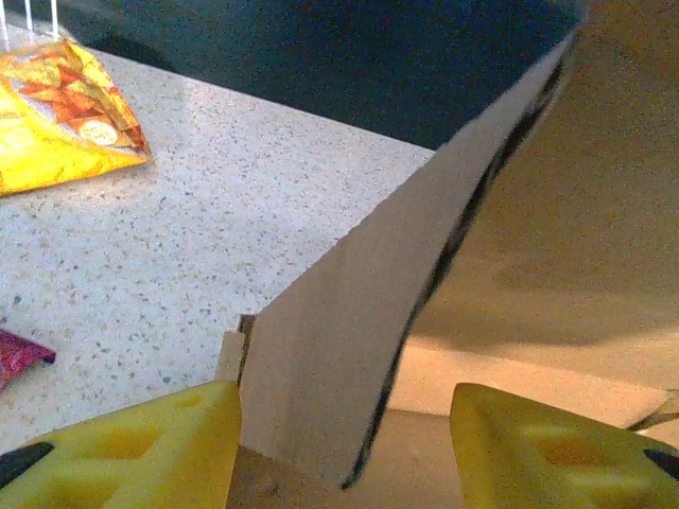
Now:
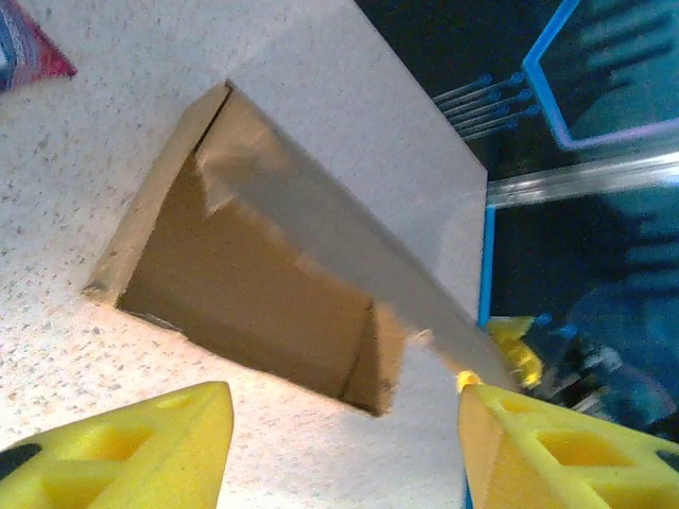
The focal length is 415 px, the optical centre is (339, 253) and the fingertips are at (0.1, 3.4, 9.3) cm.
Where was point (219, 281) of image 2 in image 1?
out of view
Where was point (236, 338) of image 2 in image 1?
out of view
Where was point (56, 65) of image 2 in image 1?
[17, 359]
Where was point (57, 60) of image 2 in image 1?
[18, 353]
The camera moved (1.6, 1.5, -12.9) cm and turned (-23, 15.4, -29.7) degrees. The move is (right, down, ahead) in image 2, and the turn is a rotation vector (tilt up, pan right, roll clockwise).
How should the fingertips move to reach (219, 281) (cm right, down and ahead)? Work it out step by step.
In image 1: out of view, so can't triangulate
Depth by eye ≈ 32.9 cm
Right of the camera = (x - centre x) · depth / focal length = (219 - 339) · 32.9 / 415 = -9.5 cm
Down from the camera = (y - centre y) · depth / focal length = (281 - 253) · 32.9 / 415 = 2.2 cm
From the fingertips = (right, down, depth) - fingertips = (-9.5, 2.2, 32.9) - (0.1, 3.4, 9.3) = (-9.6, -1.2, 23.6) cm
Between the fingers? no
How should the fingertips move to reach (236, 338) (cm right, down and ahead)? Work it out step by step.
In image 1: out of view, so can't triangulate
Depth by eye ≈ 33.7 cm
Right of the camera = (x - centre x) · depth / focal length = (236 - 339) · 33.7 / 415 = -8.4 cm
Down from the camera = (y - centre y) · depth / focal length = (338 - 253) · 33.7 / 415 = 6.9 cm
From the fingertips = (right, down, depth) - fingertips = (-8.4, 6.9, 33.7) - (0.1, 3.4, 9.3) = (-8.5, 3.5, 24.4) cm
Between the fingers? no
